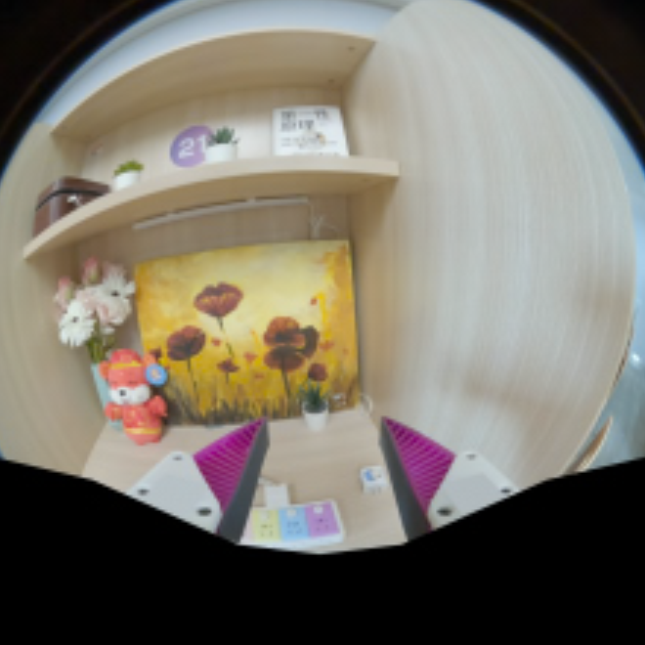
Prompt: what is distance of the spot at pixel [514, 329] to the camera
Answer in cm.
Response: 17.7 centimeters

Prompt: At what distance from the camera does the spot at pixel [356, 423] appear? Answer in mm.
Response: 559 millimeters

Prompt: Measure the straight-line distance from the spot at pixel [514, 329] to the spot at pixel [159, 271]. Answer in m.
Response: 0.615 meters

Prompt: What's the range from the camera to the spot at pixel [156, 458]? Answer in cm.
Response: 42.2 centimeters

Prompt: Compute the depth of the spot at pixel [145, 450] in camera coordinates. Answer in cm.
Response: 43.9 centimeters

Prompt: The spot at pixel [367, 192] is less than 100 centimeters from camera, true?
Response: Yes

